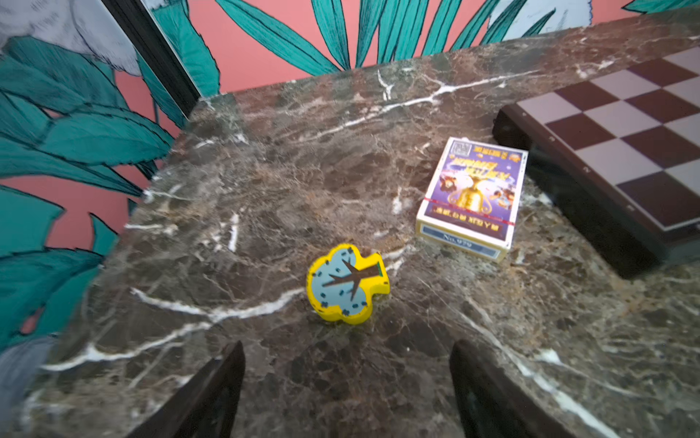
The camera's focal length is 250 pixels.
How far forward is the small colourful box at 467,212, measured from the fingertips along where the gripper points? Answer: approximately 0.091 metres
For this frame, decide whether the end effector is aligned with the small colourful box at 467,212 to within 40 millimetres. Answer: no
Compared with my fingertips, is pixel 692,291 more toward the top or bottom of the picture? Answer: top
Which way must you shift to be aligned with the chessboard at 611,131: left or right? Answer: right
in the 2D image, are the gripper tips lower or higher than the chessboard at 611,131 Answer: lower
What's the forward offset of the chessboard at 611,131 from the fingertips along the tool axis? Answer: approximately 0.118 metres
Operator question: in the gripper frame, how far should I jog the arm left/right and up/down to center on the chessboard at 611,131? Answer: 0.191 metres right, then 0.057 metres up
